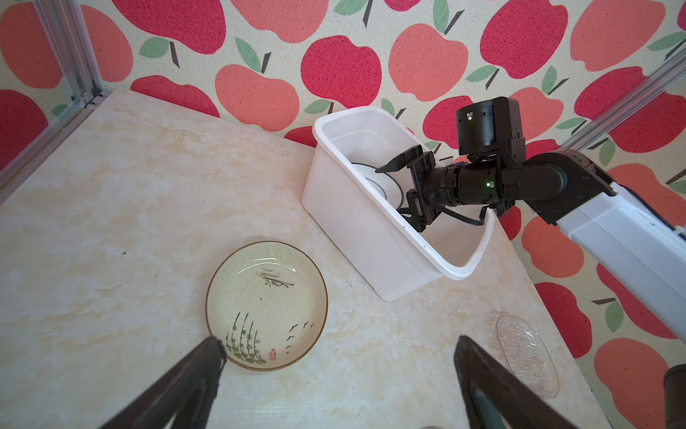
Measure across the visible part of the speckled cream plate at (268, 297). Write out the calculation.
Actual span ≈ 17.5 cm
Edge pixels: (230, 255), (304, 355)
Apparent span = sqrt((304 - 230)^2 + (355 - 255)^2) = 124 px
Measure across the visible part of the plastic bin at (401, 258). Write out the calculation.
Actual span ≈ 28.5 cm
Edge pixels: (316, 139), (462, 279)
Apparent span = sqrt((462 - 316)^2 + (279 - 139)^2) = 202 px
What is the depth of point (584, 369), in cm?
61.1
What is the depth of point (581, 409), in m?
0.501
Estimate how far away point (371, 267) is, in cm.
43.9
